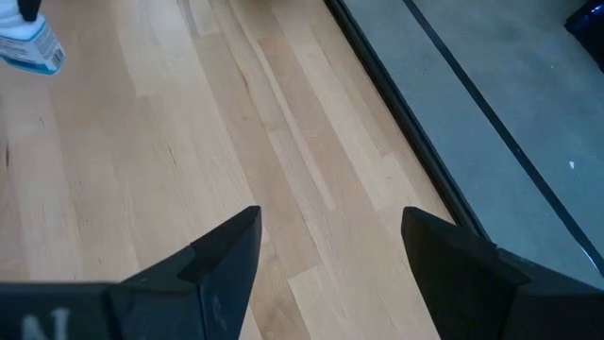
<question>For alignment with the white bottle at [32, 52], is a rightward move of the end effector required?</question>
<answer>No</answer>
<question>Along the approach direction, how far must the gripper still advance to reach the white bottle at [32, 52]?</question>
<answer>Roughly 226 millimeters ahead of the tips.</answer>
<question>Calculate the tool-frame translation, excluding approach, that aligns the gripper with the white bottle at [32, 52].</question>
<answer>Shift 280 millimeters to the left and 57 millimeters up.</answer>
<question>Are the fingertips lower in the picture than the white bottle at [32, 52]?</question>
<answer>Yes.</answer>
